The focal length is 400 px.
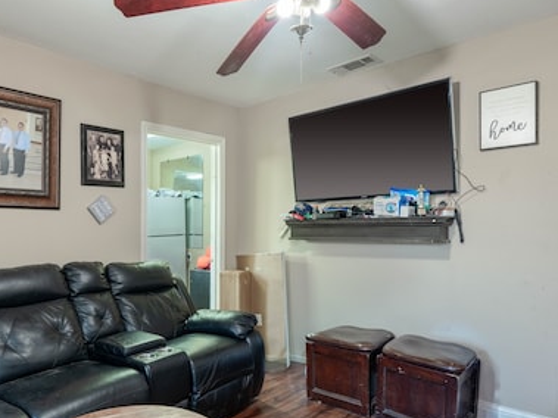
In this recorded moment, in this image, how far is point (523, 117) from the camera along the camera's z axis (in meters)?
2.82

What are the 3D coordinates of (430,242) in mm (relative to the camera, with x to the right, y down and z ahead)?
(1036, 248, 3087)

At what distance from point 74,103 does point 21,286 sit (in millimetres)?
1402

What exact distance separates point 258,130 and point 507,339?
2.70 m

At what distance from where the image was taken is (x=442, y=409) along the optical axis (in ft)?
8.12

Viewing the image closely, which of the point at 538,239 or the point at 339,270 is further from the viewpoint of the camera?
the point at 339,270

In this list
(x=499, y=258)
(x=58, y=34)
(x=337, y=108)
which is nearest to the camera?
(x=58, y=34)

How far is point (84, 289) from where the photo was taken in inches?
97.2

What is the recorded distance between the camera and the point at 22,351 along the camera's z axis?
6.41ft

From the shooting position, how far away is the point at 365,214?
333 centimetres

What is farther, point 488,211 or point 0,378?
point 488,211

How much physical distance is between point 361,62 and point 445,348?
2101 mm

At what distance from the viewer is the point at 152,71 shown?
122 inches

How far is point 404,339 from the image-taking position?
2862 millimetres

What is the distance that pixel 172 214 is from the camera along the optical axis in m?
4.80

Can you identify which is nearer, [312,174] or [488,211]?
[488,211]

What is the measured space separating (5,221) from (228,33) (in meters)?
1.89

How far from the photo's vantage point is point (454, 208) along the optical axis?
3032 mm

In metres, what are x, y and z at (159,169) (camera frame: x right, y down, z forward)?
(-1.91, -0.61, 6.14)

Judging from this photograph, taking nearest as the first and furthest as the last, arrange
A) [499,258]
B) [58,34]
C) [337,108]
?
[58,34] → [499,258] → [337,108]

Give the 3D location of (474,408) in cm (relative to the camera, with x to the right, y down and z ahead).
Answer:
(122, 130, 278)

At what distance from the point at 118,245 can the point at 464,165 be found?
2583mm

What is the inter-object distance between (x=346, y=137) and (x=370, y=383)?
1.86 meters
